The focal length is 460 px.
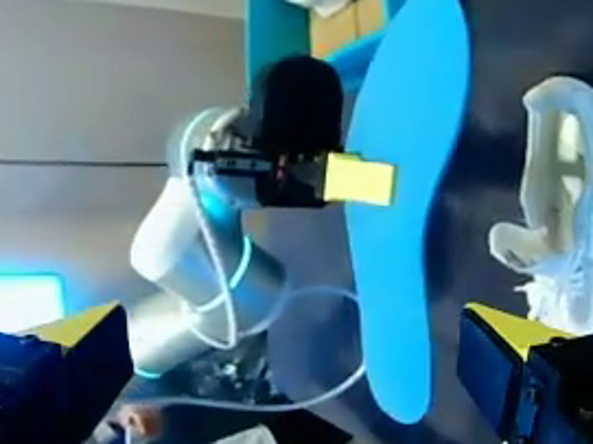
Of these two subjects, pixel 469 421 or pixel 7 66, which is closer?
pixel 469 421

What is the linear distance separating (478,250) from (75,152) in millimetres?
1686

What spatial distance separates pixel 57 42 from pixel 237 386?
1908 mm

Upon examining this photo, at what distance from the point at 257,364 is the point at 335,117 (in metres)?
2.272

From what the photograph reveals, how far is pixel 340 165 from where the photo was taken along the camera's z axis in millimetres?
255

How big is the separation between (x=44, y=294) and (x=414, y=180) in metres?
1.870

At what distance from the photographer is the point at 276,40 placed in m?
0.819

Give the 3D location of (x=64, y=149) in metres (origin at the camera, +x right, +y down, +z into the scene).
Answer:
(-0.963, -0.270, 1.726)

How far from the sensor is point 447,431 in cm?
62.5

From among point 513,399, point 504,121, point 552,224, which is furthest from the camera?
point 504,121

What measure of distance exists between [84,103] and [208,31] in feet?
2.057

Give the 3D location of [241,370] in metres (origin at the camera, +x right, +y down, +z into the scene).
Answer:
(-0.290, 0.814, 2.404)

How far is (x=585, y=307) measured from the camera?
0.385m

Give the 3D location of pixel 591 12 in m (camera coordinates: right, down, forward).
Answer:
(0.329, -0.216, 0.392)

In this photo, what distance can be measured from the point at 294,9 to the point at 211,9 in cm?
116.6

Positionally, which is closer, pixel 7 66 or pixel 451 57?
pixel 451 57

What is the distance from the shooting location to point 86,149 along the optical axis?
5.828ft

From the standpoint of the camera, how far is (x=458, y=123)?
209mm

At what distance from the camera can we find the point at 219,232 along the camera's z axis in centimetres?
45.6

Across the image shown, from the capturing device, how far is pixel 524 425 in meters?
0.082

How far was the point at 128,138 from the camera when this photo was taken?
1.853 meters

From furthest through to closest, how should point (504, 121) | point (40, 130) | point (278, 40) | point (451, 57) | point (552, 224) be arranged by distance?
point (40, 130)
point (278, 40)
point (504, 121)
point (552, 224)
point (451, 57)

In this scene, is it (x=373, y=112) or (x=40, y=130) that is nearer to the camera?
(x=373, y=112)
